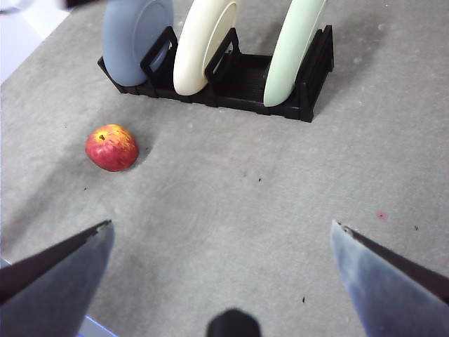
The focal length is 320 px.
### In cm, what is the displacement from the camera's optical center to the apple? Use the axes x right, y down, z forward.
(-18.1, -3.3, 48.3)

